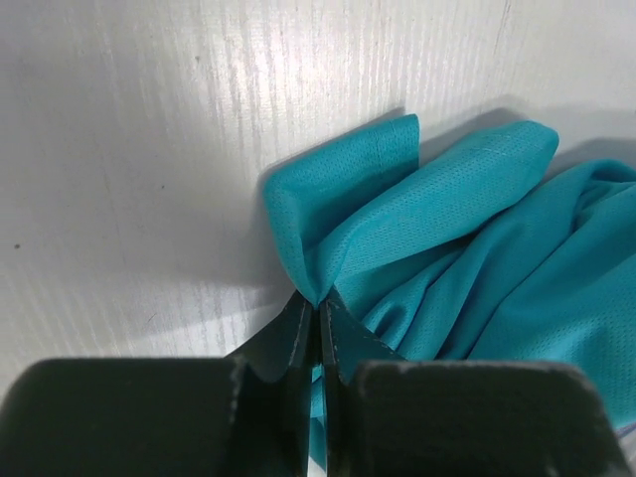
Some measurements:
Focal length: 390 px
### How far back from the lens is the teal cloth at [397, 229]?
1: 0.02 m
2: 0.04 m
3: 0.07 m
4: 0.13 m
4: 0.13 m

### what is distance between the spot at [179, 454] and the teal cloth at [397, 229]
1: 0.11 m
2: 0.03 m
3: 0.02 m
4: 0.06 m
1: 0.11 m

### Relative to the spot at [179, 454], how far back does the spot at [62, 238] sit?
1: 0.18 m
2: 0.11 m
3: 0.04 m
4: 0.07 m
4: 0.07 m

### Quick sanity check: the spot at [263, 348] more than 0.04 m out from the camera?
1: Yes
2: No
1: Yes

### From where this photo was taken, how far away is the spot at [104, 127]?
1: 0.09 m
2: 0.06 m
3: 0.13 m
1: 0.09 m

